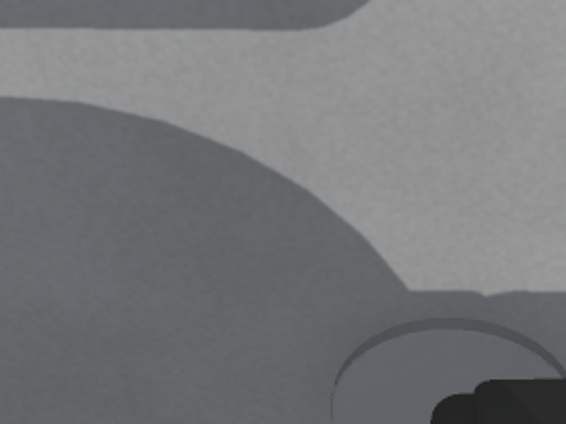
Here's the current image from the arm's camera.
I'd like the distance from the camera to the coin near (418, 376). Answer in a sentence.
Measured from the camera, the coin near (418, 376) is 4.1 in away.
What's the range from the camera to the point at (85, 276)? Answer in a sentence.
The camera's distance to the point at (85, 276) comes out to 4.2 in.
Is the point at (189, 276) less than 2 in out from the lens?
no
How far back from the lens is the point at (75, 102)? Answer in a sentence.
Looking through the camera, the point at (75, 102) is about 3.7 in away.
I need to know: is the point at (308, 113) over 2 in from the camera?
yes
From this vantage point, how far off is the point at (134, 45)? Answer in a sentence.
Relative to the camera, the point at (134, 45) sits at a depth of 3.5 in.
